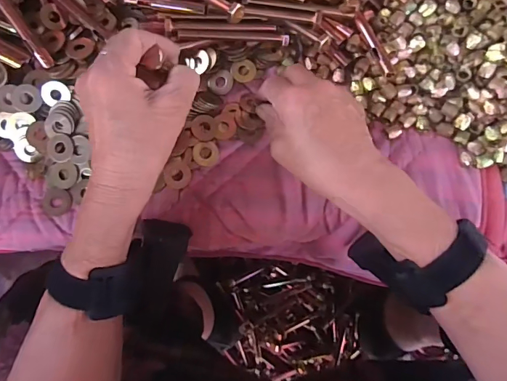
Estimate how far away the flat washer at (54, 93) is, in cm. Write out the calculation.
Endpoints: (40, 93), (71, 93)
Actual size ≈ 2.7 cm
Size in pixels = 71 − 40 = 31 px
Focal length ≈ 410 px
Distance = focal length × actual size ÷ size in pixels = 410 × 2.7 ÷ 31 = 35.7 cm
